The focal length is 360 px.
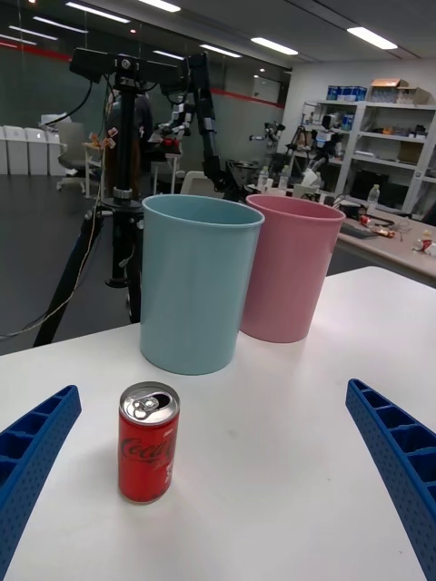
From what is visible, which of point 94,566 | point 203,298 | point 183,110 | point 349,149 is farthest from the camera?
point 349,149

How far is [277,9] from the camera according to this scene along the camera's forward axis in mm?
5280

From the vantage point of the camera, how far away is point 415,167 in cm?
629.5

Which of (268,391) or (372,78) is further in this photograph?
(372,78)

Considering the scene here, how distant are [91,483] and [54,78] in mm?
7074

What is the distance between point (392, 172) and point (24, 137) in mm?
6475

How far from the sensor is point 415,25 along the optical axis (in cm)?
509.9

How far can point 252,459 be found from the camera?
384mm

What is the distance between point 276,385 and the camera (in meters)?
0.511

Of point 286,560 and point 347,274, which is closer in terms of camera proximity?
point 286,560

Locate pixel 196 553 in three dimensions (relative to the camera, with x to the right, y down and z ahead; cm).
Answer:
(-1.6, 21.4, 28.9)

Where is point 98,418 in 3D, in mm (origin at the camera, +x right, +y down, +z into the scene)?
(-137, 146, 412)

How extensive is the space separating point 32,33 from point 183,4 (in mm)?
2388

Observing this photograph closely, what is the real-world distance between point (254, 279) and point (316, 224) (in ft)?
0.425

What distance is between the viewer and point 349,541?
31.0 centimetres

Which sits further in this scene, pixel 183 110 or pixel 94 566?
pixel 183 110

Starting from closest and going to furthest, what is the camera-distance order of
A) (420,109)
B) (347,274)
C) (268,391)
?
1. (268,391)
2. (347,274)
3. (420,109)

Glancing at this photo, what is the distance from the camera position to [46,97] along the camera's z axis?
5803mm

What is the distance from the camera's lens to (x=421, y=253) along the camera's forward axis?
1691 millimetres

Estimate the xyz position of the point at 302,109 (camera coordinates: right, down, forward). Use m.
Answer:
(1.892, -3.993, 7.728)

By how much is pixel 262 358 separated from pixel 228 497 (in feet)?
0.842

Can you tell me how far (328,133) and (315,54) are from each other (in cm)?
260.5

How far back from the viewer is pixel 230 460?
1.249 ft
